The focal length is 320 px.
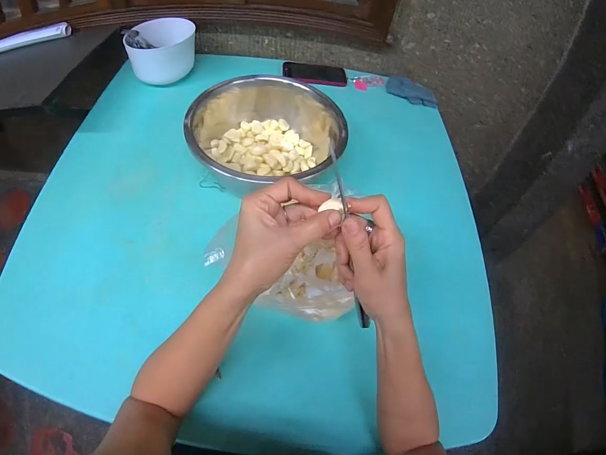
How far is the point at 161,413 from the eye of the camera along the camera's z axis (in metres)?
0.27

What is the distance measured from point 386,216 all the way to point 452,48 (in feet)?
2.51

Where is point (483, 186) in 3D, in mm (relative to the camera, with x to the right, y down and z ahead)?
(756, -159, 1173)

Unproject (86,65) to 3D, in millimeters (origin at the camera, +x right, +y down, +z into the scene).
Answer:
(-502, -390, 563)

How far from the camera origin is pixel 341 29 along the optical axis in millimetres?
718

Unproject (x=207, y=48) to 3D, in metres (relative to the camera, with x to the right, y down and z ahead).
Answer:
(-0.258, -0.514, 0.789)

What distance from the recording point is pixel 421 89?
78.0cm

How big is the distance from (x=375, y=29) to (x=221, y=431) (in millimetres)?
872

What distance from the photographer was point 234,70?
75.7 cm

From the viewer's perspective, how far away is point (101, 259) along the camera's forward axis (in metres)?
0.44

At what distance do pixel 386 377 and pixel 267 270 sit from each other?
178 mm

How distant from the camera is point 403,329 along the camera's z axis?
29.5 centimetres

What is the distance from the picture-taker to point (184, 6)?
64.6 centimetres

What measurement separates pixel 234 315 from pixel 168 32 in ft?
2.26

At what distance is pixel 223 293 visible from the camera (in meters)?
0.28

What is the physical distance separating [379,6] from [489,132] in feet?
2.00

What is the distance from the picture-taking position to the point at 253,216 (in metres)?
0.28

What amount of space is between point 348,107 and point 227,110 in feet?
1.28
